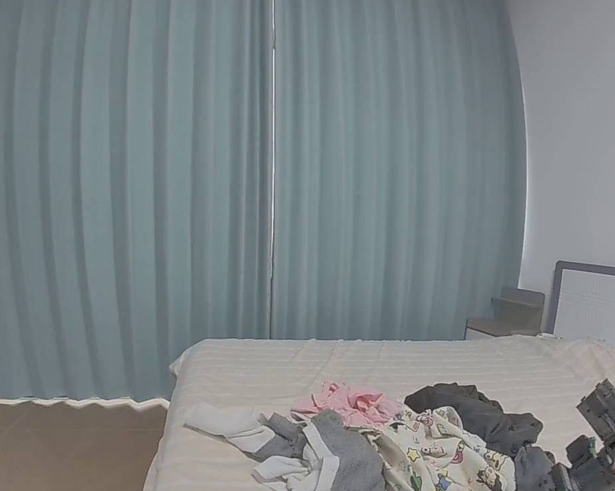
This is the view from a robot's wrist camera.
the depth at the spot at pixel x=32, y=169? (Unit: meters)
That's 1.41 m.
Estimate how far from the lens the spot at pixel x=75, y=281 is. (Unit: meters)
It's 1.48 m away.
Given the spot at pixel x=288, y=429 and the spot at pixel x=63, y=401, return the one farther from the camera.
Looks like the spot at pixel x=63, y=401.
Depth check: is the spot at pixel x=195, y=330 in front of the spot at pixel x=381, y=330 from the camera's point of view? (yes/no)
Yes.
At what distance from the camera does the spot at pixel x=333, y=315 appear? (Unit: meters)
Roughly 1.83 m from the viewpoint.
